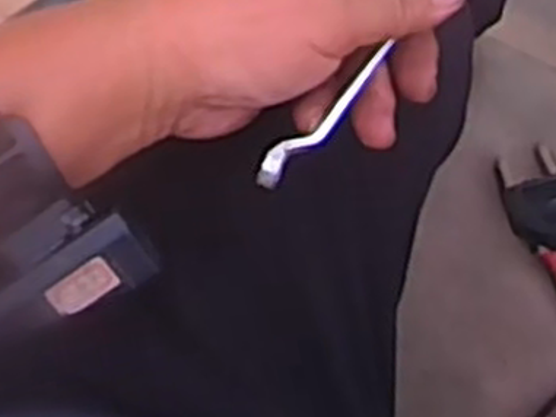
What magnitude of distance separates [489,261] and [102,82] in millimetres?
602

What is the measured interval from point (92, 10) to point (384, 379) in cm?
22.4

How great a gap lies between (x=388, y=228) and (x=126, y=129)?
0.481ft

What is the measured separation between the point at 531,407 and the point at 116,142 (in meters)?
0.615

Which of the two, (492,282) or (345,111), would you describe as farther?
(492,282)

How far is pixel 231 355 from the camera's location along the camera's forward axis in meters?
0.453

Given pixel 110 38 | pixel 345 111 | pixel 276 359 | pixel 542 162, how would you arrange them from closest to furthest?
pixel 110 38 → pixel 345 111 → pixel 276 359 → pixel 542 162

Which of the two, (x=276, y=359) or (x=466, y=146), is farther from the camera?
(x=466, y=146)

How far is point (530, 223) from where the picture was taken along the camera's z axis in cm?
73.3

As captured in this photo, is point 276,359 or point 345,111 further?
point 276,359

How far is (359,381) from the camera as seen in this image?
48.4 cm

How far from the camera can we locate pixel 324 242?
0.455 meters

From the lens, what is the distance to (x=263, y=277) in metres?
0.449

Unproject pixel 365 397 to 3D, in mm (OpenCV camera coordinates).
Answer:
(41, 88, 487)

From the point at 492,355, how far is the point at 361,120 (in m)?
0.551

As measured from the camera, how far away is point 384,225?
474 mm

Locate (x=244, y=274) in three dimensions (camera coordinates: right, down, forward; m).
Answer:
(-0.014, 0.028, 0.447)

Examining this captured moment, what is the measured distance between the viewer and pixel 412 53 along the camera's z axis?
414mm

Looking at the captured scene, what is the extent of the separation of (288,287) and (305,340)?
0.027 m

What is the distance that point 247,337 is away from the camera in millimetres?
454

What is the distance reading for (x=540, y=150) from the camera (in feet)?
2.932

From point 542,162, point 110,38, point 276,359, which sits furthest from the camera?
point 542,162

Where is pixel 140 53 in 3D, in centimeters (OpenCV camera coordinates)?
(-4.7, -5.3, 36.5)
